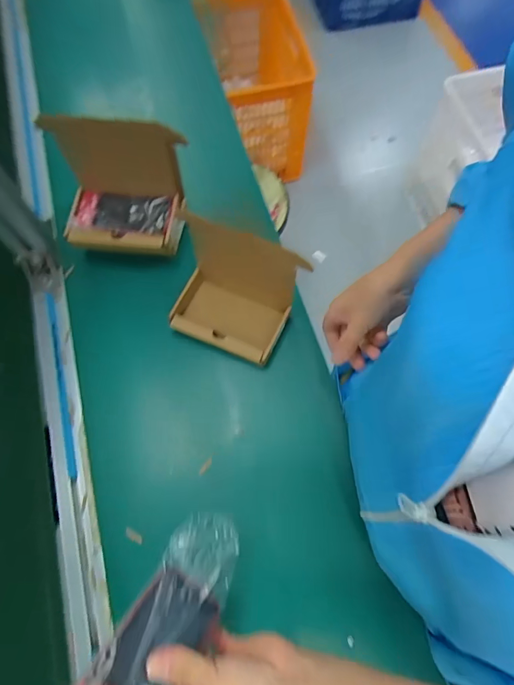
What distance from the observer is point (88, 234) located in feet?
1.661

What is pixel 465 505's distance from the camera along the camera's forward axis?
0.203 metres

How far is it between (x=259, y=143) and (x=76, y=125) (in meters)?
1.251

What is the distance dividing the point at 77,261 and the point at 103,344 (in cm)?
12.3

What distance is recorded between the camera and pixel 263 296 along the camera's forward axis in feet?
1.647

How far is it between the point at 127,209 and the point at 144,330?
171mm

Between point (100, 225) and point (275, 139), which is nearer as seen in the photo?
point (100, 225)

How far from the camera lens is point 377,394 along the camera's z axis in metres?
0.303

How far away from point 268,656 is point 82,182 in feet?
1.839

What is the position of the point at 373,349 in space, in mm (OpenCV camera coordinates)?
(129, 7, 448)

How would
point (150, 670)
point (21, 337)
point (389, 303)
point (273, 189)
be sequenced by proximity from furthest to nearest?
point (273, 189) > point (21, 337) > point (389, 303) > point (150, 670)

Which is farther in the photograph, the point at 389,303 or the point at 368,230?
the point at 368,230

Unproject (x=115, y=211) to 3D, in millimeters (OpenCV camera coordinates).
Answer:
(-187, -173, 533)

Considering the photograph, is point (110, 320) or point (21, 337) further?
point (21, 337)

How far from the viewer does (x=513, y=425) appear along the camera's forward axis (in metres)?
0.167

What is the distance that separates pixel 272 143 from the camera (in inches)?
63.39

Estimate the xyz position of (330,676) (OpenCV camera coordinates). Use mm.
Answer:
(51, 231, 278)

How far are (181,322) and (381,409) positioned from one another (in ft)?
0.934

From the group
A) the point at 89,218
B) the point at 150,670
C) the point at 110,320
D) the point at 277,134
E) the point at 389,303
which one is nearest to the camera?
the point at 150,670

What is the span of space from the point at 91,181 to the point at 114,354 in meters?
0.240

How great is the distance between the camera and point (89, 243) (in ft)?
1.691

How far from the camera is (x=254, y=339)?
483mm

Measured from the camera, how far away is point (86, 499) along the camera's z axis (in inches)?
17.91
